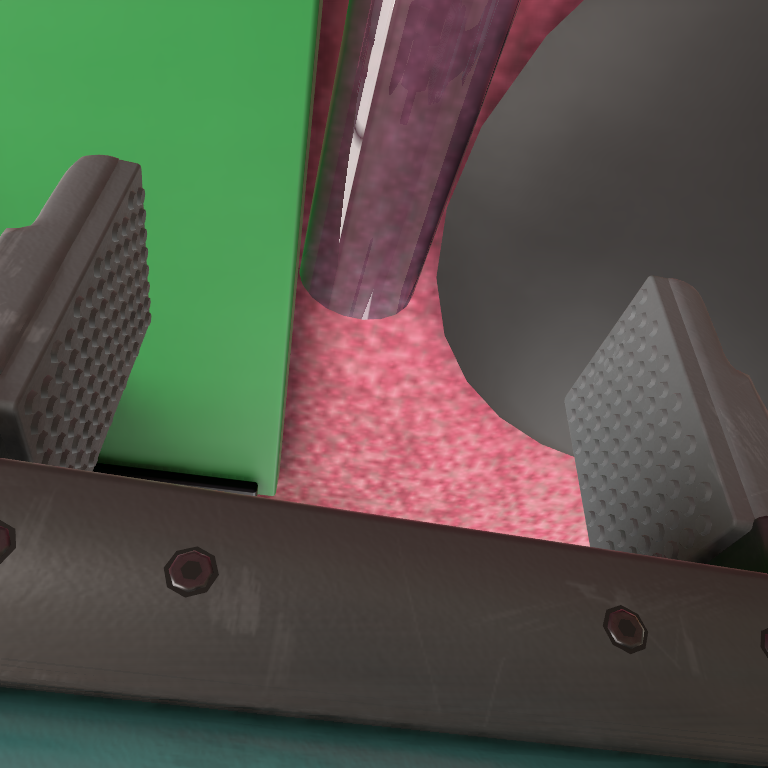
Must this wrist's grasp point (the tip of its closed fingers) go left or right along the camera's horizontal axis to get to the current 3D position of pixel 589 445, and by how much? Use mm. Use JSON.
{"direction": "right", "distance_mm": 41}

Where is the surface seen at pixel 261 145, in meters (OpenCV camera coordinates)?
(-0.040, -0.077, 0.216)

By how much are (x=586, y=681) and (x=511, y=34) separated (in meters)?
0.20

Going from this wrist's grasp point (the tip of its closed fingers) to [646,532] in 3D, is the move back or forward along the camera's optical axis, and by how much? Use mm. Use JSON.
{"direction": "back", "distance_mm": 21}

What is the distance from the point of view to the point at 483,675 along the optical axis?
0.06m

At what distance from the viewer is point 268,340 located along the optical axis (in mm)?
285

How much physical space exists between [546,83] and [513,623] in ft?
0.56

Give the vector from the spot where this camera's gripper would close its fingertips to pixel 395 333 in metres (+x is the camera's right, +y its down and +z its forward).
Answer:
(0.005, -0.006, 0.174)

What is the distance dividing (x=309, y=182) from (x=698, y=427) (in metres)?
0.18

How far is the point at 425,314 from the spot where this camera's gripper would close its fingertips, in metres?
0.17

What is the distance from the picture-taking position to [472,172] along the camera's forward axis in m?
0.22

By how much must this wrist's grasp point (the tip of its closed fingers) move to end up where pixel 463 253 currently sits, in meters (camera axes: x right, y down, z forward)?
(0.028, -0.030, 0.107)

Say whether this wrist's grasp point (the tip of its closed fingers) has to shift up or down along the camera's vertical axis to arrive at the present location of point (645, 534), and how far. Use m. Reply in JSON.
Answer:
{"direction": "down", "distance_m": 0.041}

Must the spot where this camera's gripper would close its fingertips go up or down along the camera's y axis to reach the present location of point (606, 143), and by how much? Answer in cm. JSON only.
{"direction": "up", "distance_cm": 5.2}

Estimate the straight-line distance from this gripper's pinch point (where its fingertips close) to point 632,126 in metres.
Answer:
0.10

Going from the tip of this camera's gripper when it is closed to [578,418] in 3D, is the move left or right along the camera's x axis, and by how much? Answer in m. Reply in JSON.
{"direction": "right", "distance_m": 0.041}

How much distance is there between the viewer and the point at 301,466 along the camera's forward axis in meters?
0.39

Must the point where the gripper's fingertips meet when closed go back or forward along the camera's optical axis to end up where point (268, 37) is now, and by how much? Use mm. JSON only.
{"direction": "forward", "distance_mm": 60}

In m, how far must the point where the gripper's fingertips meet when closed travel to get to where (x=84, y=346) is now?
0.06

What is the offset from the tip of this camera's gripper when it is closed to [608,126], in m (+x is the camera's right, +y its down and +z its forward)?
(0.063, -0.056, 0.057)
